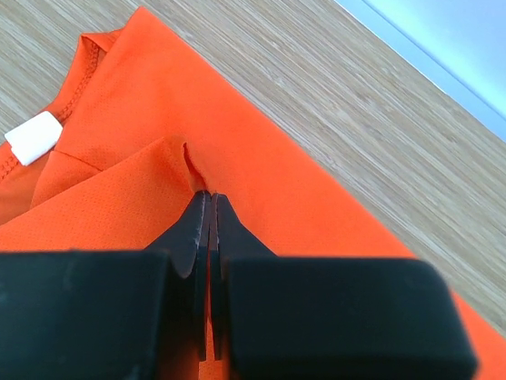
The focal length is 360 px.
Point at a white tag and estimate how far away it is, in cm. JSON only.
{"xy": [32, 138], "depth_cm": 17.5}
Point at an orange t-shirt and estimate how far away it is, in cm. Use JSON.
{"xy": [159, 130], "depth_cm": 19.9}
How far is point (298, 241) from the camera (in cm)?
20.3
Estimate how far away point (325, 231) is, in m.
0.21
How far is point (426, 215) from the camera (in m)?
0.23
